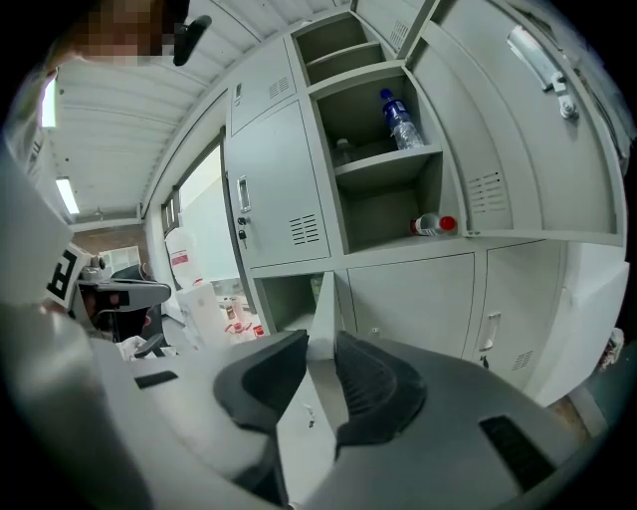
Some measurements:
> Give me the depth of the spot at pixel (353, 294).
~32.2 cm
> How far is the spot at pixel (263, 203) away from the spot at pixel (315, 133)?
~21.5 cm
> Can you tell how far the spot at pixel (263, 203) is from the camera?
~37.3 cm
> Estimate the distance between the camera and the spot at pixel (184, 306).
~99.5 cm
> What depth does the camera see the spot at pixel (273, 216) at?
~36.7 cm
